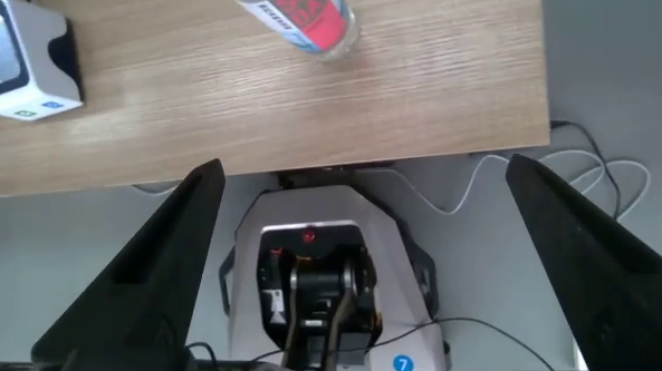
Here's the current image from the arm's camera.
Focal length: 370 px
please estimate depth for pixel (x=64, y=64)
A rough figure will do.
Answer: 41 cm
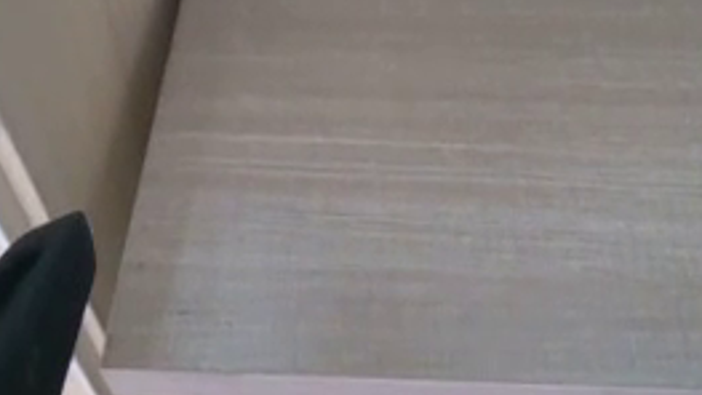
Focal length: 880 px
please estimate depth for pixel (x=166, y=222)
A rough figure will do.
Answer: 39 cm
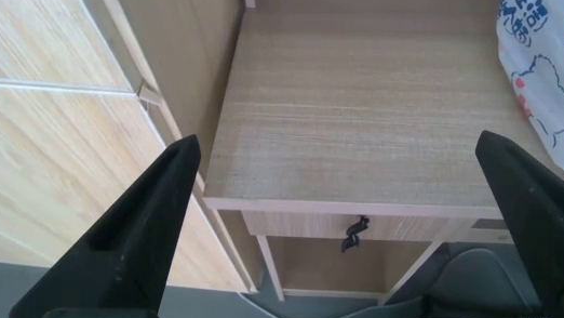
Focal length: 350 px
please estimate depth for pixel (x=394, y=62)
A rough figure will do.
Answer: 45 cm
